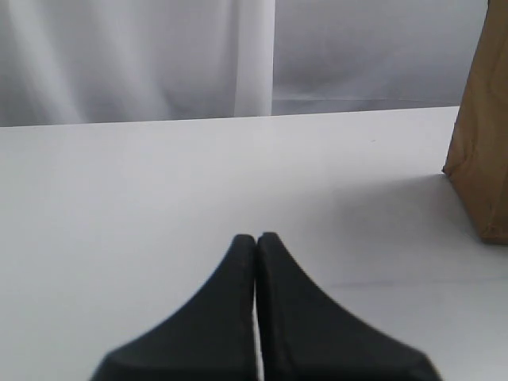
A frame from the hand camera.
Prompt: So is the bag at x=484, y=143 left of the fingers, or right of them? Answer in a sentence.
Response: Relative to the end effector, the bag at x=484, y=143 falls on the right.

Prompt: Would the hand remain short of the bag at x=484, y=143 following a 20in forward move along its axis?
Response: No

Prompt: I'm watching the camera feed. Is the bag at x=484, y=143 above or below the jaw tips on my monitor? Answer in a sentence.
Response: The bag at x=484, y=143 appears above the jaw tips in the photo.

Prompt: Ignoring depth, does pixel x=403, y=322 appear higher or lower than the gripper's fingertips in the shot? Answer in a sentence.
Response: Pixel x=403, y=322 is lower in the shot.

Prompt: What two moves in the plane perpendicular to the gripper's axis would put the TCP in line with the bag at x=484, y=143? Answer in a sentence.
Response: In the gripper frame, pointing the fingers straight at the bag at x=484, y=143 calls for a shift of 8.8in to the right and 1.4in down.

